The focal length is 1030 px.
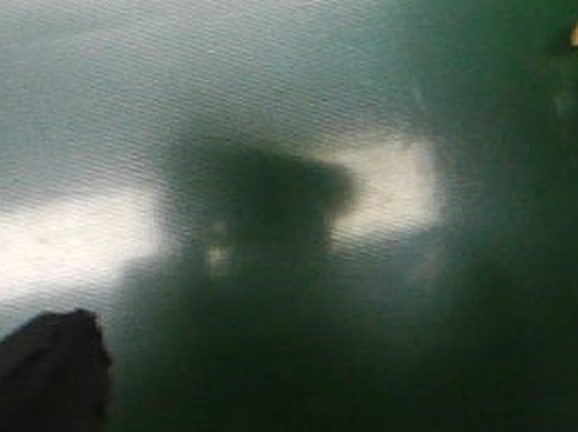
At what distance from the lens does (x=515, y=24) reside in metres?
0.219

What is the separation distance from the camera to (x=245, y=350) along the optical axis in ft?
0.720

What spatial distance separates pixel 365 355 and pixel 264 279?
27 millimetres

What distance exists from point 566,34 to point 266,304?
0.285ft

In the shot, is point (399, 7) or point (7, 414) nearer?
point (7, 414)

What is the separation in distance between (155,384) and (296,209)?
0.045 meters

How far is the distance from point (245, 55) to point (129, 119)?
2.7cm

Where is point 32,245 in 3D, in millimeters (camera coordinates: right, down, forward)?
(-51, 6, 218)

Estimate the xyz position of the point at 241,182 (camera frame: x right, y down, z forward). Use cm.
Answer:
(-1.0, -0.7, 21.9)

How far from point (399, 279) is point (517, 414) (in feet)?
0.126

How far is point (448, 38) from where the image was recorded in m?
0.219

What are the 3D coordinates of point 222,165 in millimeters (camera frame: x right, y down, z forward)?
(-14, -11, 219)

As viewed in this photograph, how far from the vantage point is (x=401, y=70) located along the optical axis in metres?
0.219

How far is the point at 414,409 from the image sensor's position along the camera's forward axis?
22.0 cm

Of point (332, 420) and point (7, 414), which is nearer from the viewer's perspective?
point (7, 414)

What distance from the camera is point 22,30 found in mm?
218

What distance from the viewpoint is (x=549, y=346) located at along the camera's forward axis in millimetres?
220

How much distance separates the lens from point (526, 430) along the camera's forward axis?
22.0cm

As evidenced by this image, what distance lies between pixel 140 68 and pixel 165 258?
4.0cm

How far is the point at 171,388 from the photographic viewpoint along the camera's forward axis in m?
0.219
